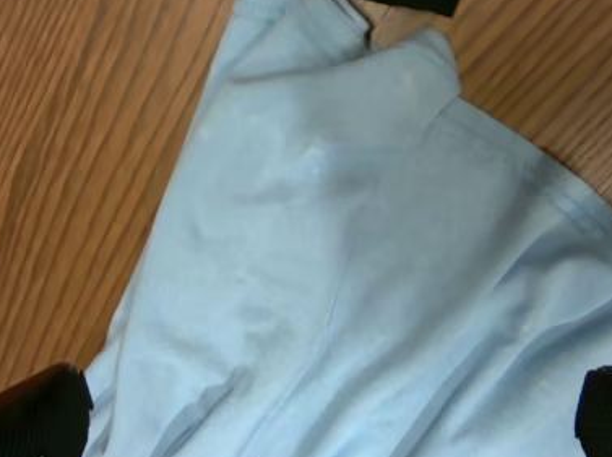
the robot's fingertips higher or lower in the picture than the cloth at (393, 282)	lower
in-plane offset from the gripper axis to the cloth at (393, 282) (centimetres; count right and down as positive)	[3, 8]
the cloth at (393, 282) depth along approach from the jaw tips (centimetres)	15
